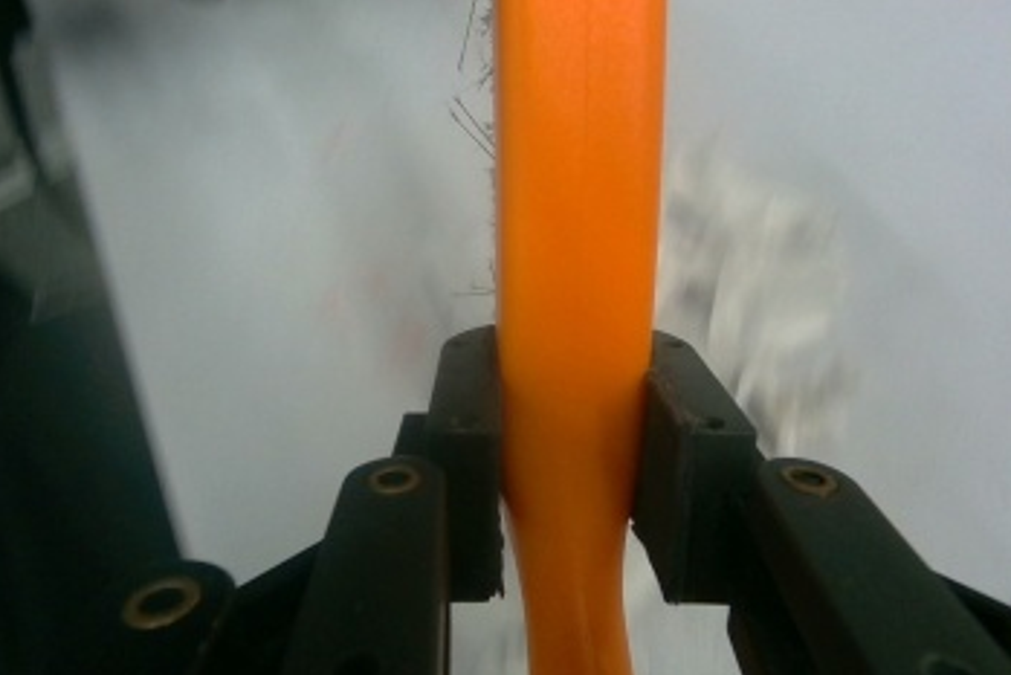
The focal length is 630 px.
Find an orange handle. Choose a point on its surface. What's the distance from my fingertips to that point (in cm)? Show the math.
Where the fingertips would meet: at (555, 380), depth ≈ 11.2 cm
Orange handle: at (580, 44), depth ≈ 7.8 cm
Forward = object depth − fingertip depth = 7.8 − 11.2 = -3.4 cm
Right of the fingertips ≈ 0.1 cm
Down from the fingertips ≈ -4.4 cm
Straight-line distance = √(forward² + right² + down²) = √((-3.4)² + 0.1² + (-4.4)²) = 5.6 cm
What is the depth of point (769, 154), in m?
0.251
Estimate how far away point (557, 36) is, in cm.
7.8
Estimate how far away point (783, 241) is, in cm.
23.7
